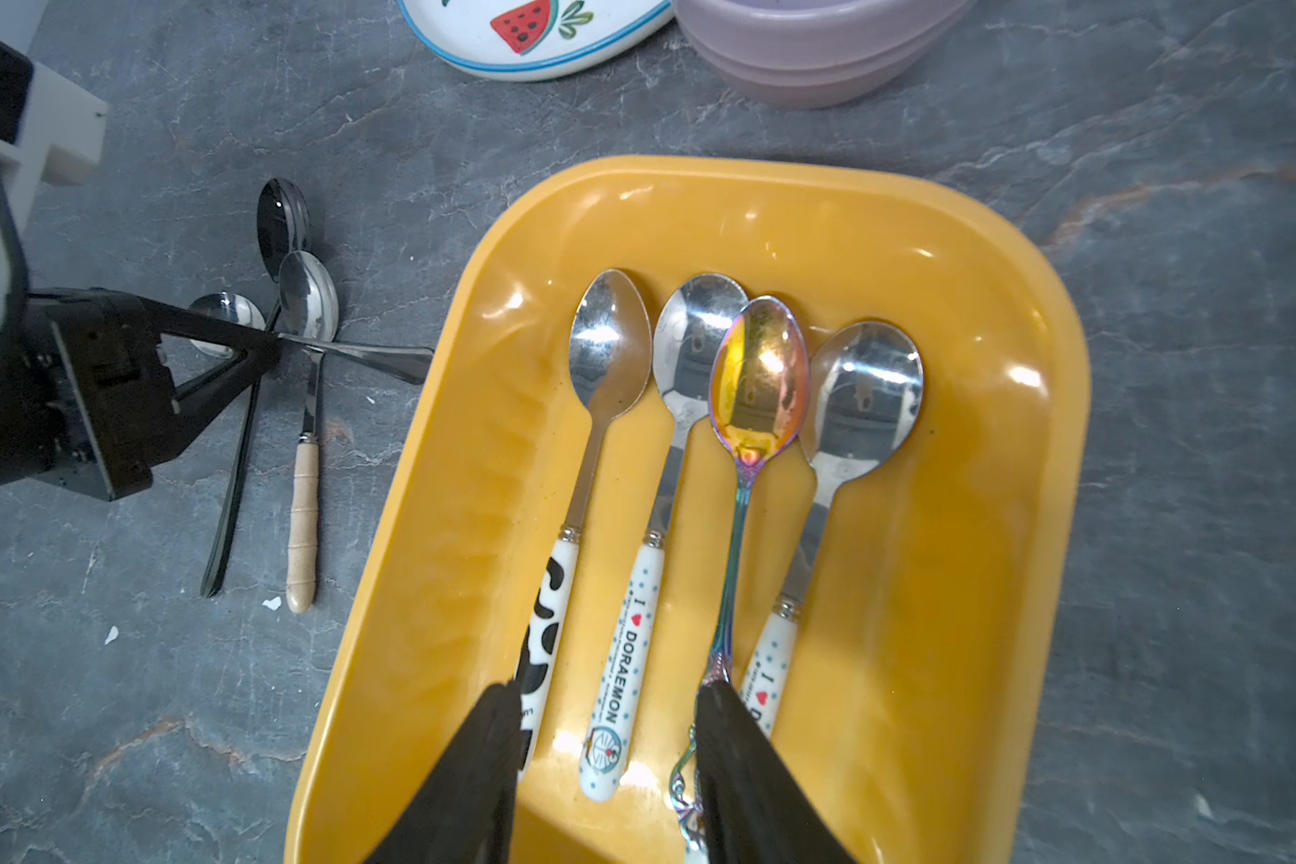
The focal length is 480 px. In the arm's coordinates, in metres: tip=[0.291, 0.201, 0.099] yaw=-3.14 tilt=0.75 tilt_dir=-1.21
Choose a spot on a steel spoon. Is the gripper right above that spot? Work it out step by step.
Steel spoon: at (700, 313)
Spot straight below the gripper: (684, 636)
Offset right in the picture ~ 0.012 m
Offset up in the picture ~ 0.107 m
Picture right, in the arm's axes = (cos(yaw), sin(yaw)) = (cos(-3.14), sin(-3.14)) = (-1.000, -0.002)
Picture up, in the arm's axes = (-sin(yaw), cos(yaw)) = (0.002, -1.000)
Move = offset right * picture right + offset up * picture up = 0.012 * (-1.000, -0.002) + 0.107 * (0.002, -1.000) = (-0.012, -0.107) m
Target = tip + move = (0.291, 0.201) + (-0.012, -0.107) = (0.279, 0.094) m
Length of the move = sqrt((-0.012)**2 + (-0.107)**2) = 0.108 m
Lined up (within 0.02 m)? 0.108 >= 0.02, so no
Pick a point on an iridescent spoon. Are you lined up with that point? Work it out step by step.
Iridescent spoon: at (762, 357)
Spot straight below the gripper: (684, 636)
Offset right in the picture ~ 0.033 m
Offset up in the picture ~ 0.089 m
Picture right, in the arm's axes = (cos(yaw), sin(yaw)) = (cos(-3.14), sin(-3.14)) = (-1.000, -0.002)
Picture up, in the arm's axes = (-sin(yaw), cos(yaw)) = (0.002, -1.000)
Move = offset right * picture right + offset up * picture up = 0.033 * (-1.000, -0.002) + 0.089 * (0.002, -1.000) = (-0.033, -0.089) m
Target = tip + move = (0.291, 0.201) + (-0.033, -0.089) = (0.258, 0.112) m
Length of the move = sqrt((-0.033)**2 + (-0.089)**2) = 0.095 m
Lined up (within 0.02 m)? 0.095 >= 0.02, so no
